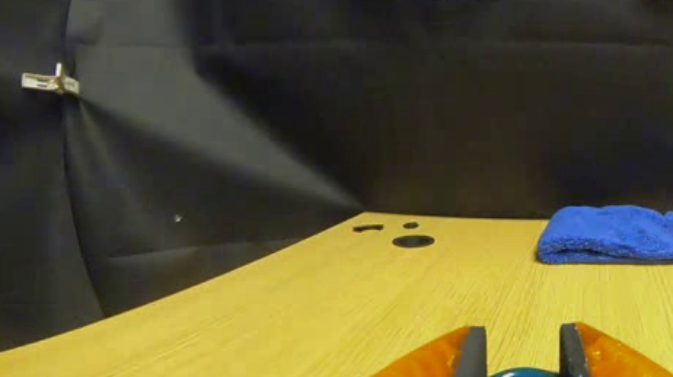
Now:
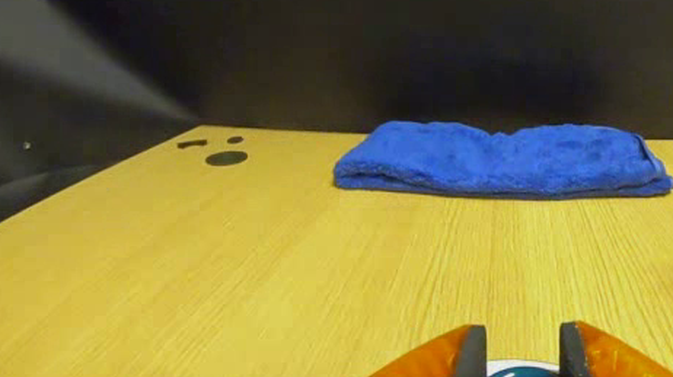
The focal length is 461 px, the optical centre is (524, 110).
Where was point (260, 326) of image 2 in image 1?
out of view
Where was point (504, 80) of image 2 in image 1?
out of view
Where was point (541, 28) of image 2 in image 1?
out of view
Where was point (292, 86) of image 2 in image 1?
[475, 172]
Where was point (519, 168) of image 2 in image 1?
out of view
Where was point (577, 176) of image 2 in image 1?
out of view
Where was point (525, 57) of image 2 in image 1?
out of view
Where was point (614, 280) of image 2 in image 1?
out of view
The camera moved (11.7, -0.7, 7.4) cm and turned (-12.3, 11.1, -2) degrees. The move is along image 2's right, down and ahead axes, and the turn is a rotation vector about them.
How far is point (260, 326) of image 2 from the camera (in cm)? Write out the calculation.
In image 1: out of view, so can't triangulate
Estimated depth ≈ 22.1 cm
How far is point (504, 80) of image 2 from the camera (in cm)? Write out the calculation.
In image 1: out of view, so can't triangulate
Estimated depth ≈ 59.4 cm
